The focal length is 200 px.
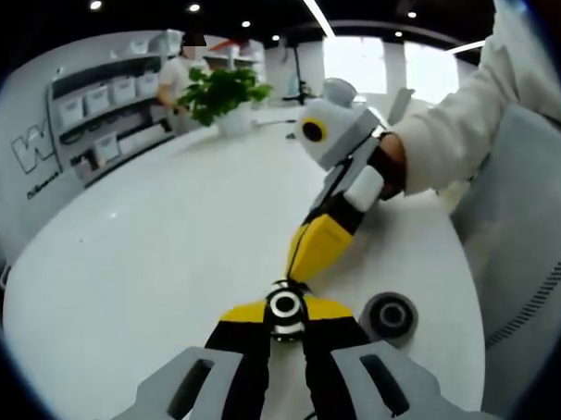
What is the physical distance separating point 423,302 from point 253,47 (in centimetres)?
496.0

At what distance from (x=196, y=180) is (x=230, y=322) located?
34.5 cm

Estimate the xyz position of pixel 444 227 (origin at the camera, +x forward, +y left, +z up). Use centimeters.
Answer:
(18.0, -20.2, -2.1)

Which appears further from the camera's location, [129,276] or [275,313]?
[129,276]

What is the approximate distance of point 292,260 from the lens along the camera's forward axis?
0.14 m

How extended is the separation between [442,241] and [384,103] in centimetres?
536.0

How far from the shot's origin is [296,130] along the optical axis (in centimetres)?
19.2

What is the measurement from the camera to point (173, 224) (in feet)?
0.82

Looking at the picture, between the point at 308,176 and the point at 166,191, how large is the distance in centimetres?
28.4

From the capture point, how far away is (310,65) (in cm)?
412.3

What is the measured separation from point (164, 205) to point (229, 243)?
0.18 metres

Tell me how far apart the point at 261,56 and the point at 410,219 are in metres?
5.07

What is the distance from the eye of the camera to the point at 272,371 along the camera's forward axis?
0.10 m

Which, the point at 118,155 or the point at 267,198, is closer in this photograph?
the point at 267,198

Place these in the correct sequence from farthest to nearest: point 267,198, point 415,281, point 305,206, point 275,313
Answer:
point 267,198
point 305,206
point 415,281
point 275,313

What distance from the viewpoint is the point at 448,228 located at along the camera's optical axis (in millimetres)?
176

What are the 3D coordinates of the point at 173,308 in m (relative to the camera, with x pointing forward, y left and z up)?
(0.139, 0.094, -0.087)

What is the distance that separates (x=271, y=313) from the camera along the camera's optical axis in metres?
0.11

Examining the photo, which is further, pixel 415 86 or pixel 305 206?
pixel 415 86

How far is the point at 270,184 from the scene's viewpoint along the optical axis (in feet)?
1.03

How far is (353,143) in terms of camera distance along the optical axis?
0.17m

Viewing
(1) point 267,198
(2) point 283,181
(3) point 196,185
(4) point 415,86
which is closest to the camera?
(1) point 267,198

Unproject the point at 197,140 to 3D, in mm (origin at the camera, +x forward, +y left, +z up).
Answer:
(812, 382, 322)
